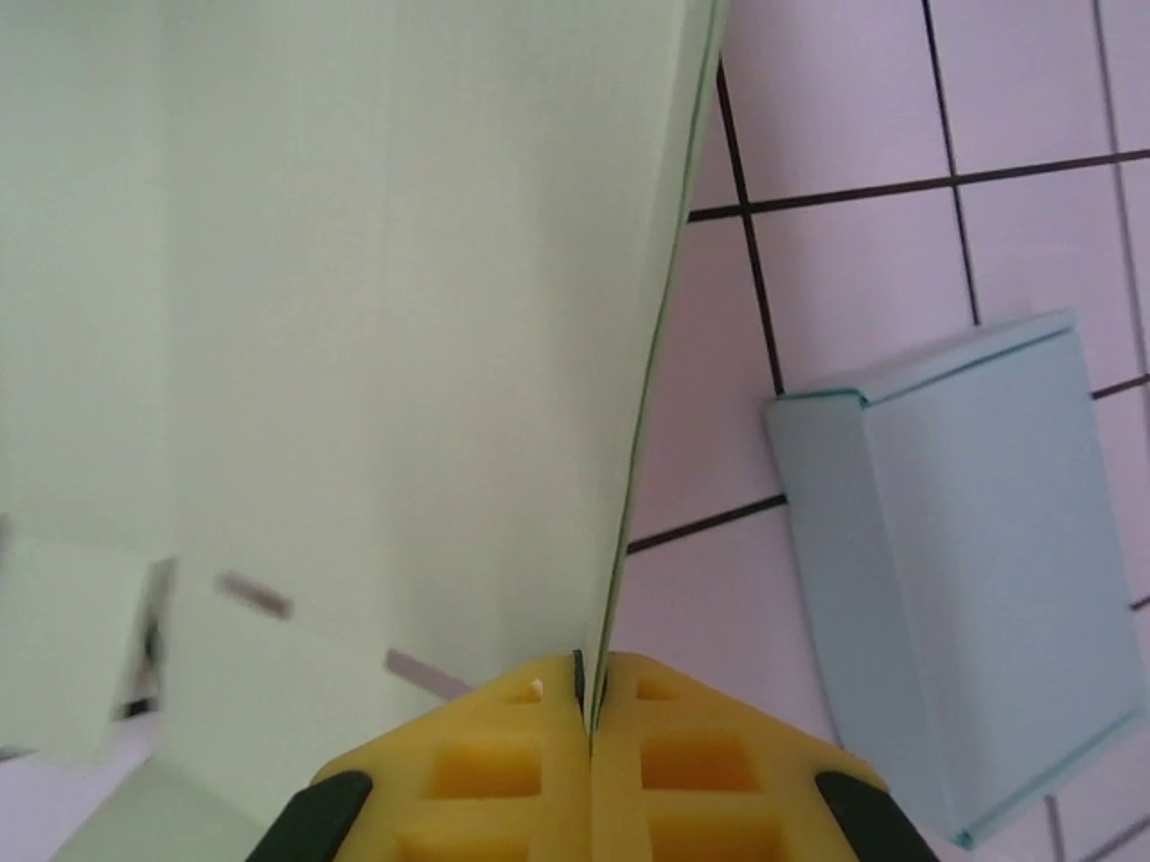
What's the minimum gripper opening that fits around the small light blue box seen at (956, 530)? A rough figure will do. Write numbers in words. Eleven centimetres.
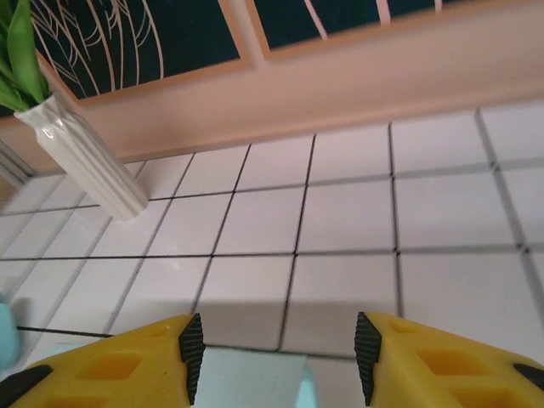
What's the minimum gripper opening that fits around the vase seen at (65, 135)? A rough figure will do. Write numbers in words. Six centimetres.
